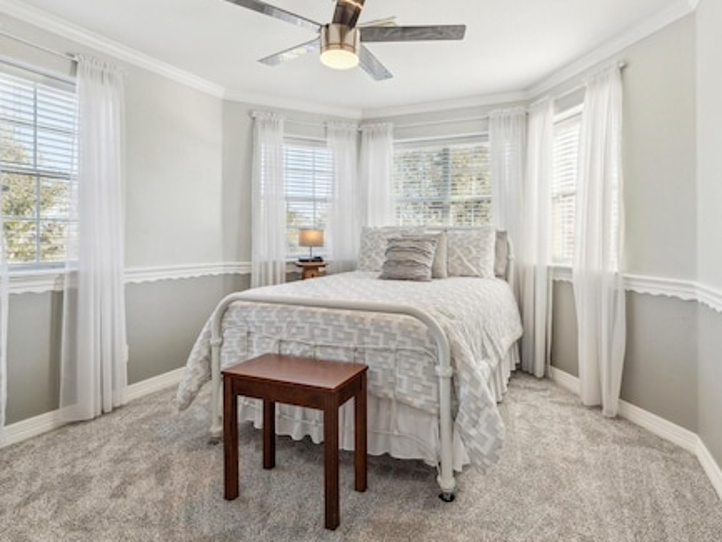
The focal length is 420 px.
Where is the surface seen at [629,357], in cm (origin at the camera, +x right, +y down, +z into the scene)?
(177, 56, 265)

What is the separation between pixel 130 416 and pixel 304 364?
1.64 m

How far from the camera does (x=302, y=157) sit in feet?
14.6

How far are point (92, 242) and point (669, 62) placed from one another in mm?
3788

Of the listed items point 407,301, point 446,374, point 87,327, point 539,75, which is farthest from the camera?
point 539,75

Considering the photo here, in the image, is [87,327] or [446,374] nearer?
[446,374]

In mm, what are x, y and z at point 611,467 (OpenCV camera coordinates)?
(1295, 1007, 2105)

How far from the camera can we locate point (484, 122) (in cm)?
397

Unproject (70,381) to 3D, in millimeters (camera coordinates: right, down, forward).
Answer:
(-1856, 704, 2867)

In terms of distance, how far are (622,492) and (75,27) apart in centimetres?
417

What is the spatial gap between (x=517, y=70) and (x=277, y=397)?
3.11 meters

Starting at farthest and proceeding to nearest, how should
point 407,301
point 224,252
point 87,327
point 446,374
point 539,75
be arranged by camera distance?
point 224,252, point 539,75, point 87,327, point 407,301, point 446,374

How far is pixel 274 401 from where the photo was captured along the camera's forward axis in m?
1.87

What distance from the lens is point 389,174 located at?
4389 mm

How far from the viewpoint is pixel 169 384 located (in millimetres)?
3581

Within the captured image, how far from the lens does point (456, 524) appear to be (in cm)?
173

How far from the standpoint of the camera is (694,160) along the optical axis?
214 centimetres

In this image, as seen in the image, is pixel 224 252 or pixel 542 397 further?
pixel 224 252

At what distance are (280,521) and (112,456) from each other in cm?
118

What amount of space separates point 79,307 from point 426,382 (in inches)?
91.8

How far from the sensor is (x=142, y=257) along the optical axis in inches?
134

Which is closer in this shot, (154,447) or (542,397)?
(154,447)

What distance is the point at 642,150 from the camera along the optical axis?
248 cm
